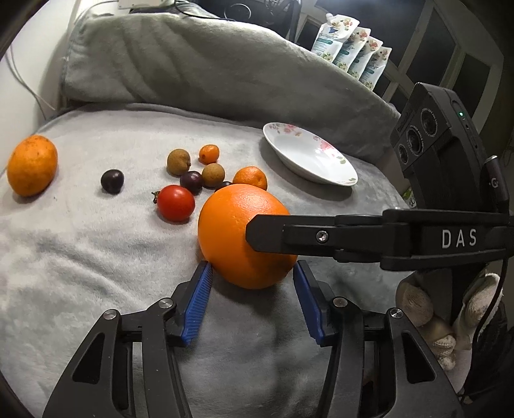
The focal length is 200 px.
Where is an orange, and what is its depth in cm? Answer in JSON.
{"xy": [225, 213], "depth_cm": 11.2}
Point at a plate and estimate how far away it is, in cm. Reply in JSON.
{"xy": [302, 151], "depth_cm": 34.6}
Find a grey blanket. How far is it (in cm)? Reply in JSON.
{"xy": [265, 375], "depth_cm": 9.5}
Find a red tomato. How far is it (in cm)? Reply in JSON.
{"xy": [175, 201], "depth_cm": 14.9}
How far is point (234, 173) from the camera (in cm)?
23.6
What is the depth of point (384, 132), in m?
0.432
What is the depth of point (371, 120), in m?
0.401
